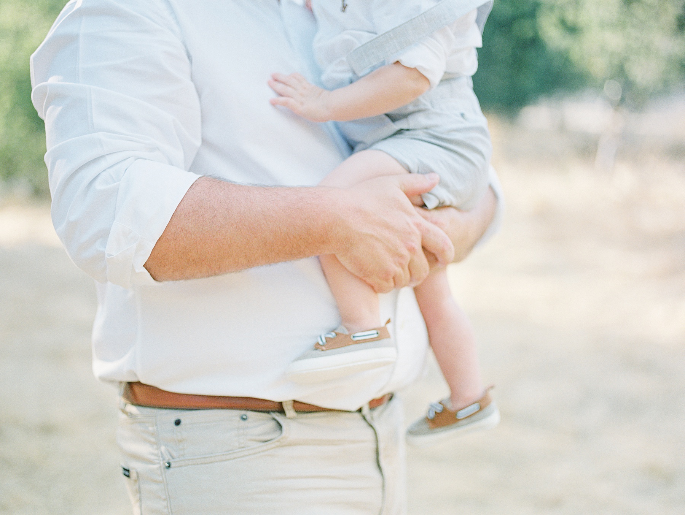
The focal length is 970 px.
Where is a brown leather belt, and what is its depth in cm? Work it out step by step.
Pixel: (214, 401)
Edges: (122, 396), (385, 403)
Apparent size = √((385 - 122)² + (403 - 396)²) = 263 px
Real size ≈ 35.0 cm
Distance = focal length · real size / apparent size = 970 · 35.0 / 263 = 129.1 cm
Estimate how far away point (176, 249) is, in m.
1.171
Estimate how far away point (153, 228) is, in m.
1.150
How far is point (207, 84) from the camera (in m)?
1.270
